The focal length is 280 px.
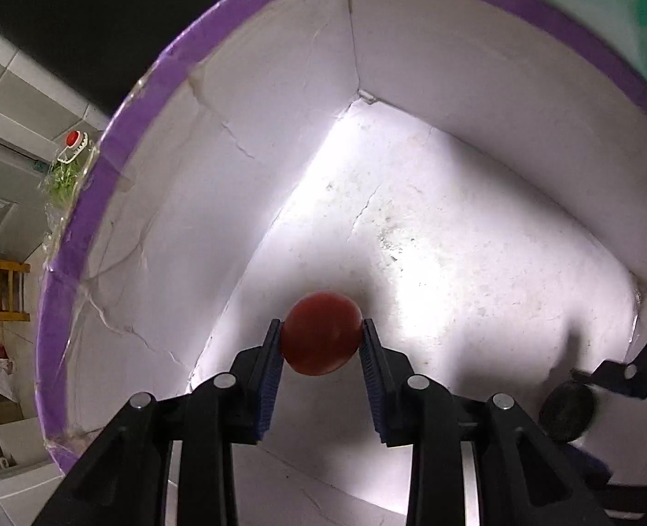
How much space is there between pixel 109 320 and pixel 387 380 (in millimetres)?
113

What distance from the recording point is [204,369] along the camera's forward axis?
179 millimetres

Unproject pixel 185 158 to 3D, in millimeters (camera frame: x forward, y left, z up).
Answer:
(97, 54, 41)

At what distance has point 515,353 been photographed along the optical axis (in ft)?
0.472

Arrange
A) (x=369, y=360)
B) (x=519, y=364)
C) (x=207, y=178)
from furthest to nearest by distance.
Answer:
1. (x=519, y=364)
2. (x=207, y=178)
3. (x=369, y=360)

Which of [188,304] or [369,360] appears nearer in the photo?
[369,360]

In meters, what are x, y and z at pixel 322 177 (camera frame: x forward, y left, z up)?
(0.174, 0.001, 0.054)

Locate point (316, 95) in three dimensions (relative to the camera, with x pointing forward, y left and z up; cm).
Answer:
(14.1, 0.4, 9.5)

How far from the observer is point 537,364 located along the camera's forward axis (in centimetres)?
14.0

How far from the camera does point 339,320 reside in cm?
11.1

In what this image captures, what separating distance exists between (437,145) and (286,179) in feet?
0.325

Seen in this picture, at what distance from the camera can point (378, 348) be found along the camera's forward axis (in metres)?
0.094

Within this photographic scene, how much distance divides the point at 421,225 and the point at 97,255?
0.165 meters

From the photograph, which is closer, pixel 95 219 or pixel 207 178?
pixel 95 219

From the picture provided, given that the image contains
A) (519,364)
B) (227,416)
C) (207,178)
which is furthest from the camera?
(519,364)

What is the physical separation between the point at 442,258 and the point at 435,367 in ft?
0.215

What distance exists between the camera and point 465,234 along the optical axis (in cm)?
15.9

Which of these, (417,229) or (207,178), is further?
(417,229)

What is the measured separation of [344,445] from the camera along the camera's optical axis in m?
0.155

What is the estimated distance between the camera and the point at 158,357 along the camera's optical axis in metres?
0.138

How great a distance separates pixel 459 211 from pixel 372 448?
15.9 cm

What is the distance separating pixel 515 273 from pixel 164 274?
0.646 ft

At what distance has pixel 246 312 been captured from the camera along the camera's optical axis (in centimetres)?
17.5
